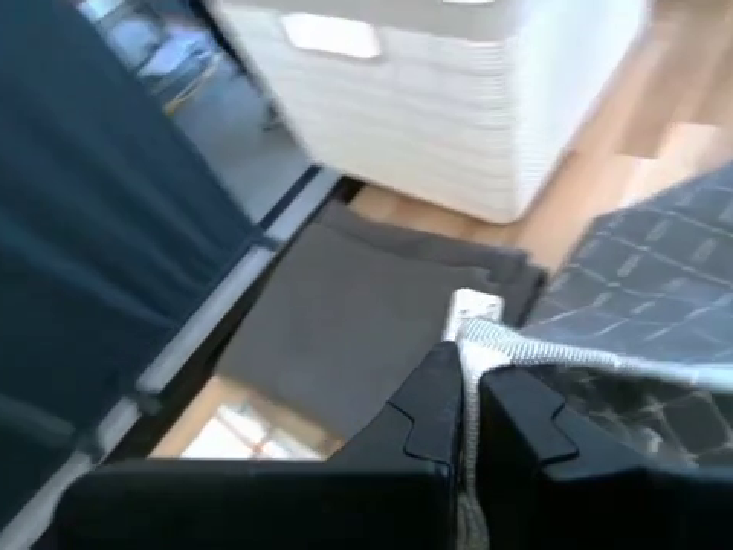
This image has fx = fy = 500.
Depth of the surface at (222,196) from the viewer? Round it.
164 centimetres
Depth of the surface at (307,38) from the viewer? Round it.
38 centimetres
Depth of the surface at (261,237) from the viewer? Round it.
180 centimetres
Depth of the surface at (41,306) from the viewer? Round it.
129 centimetres
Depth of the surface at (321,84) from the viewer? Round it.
42 centimetres
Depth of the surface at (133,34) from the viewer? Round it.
312 centimetres
